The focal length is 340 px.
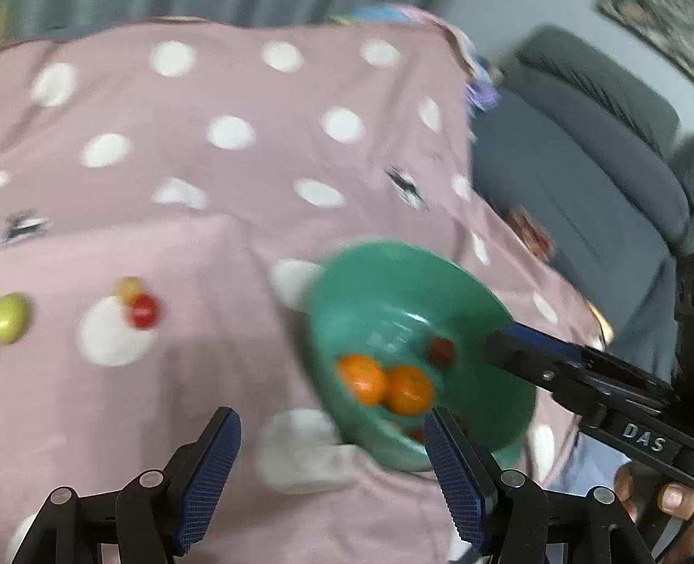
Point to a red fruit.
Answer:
(145, 311)

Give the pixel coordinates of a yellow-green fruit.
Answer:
(8, 318)

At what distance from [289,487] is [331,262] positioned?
0.167 metres

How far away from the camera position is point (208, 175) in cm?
41.6

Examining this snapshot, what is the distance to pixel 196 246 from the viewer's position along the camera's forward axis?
0.992 feet

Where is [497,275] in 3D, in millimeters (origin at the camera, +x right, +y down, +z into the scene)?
(276, -17, 574)

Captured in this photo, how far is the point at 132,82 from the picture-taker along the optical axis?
38.4cm

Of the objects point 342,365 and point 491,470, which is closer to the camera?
point 491,470

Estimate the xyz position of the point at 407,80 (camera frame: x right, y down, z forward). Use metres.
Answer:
(0.120, -0.403, 0.576)

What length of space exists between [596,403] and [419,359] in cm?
22.9

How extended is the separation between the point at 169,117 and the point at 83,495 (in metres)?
0.507

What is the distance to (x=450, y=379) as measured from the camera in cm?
31.8

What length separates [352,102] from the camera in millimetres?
573

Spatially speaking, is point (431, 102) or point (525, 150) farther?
point (525, 150)

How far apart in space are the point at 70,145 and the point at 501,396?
642 mm

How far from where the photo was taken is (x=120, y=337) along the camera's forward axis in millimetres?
228

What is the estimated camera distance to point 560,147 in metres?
0.711

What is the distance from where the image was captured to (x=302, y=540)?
0.163 metres

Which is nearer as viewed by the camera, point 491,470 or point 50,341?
point 491,470
